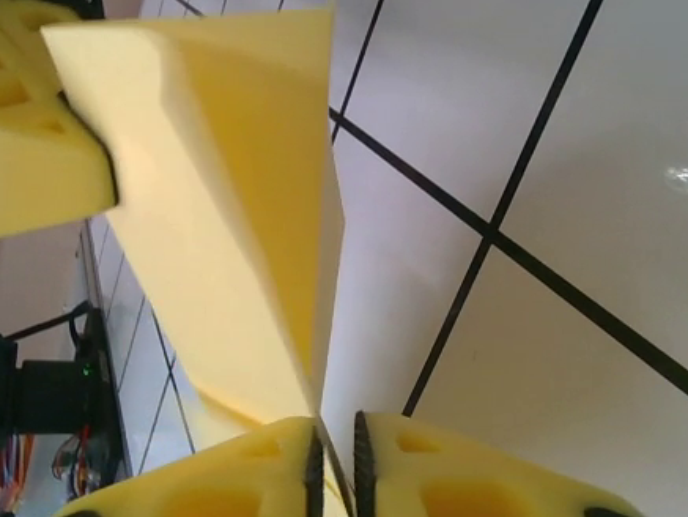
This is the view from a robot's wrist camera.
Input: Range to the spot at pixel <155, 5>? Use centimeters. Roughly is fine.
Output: 59
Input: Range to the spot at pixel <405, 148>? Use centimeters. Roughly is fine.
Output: 20
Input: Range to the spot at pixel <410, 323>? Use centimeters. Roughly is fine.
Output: 19
